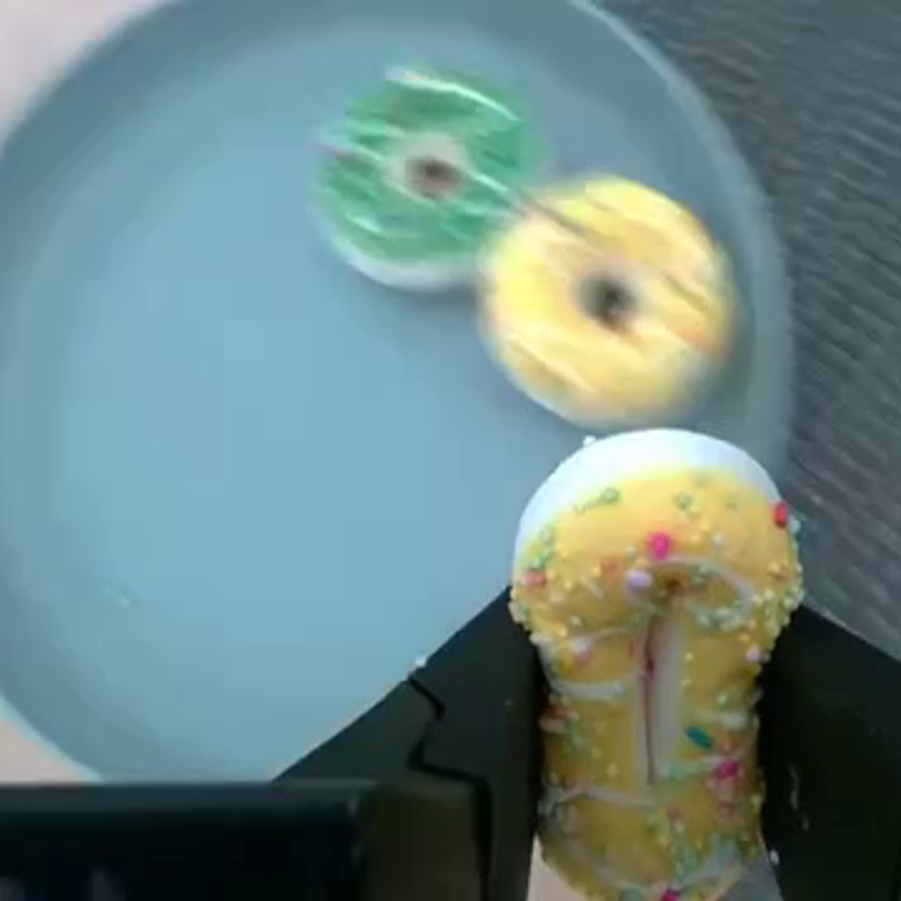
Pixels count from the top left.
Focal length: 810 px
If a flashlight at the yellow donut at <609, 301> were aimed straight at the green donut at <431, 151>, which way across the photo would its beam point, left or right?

left

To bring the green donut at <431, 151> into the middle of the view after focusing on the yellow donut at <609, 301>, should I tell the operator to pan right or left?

left

